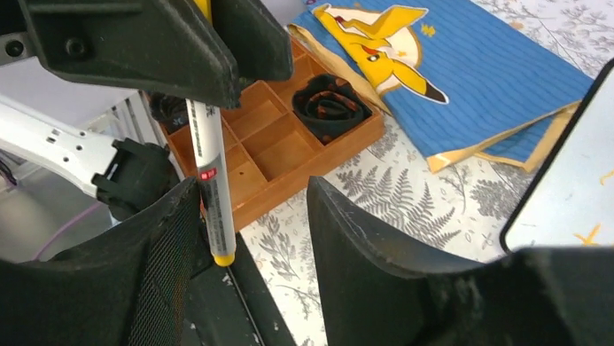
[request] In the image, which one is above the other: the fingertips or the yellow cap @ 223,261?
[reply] the fingertips
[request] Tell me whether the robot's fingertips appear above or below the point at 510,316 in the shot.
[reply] above
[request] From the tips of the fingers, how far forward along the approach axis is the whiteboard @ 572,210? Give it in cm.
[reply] 8.0 cm
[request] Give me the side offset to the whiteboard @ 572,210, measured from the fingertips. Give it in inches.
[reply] right by 10.8 in
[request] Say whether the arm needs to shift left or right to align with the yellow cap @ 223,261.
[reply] left
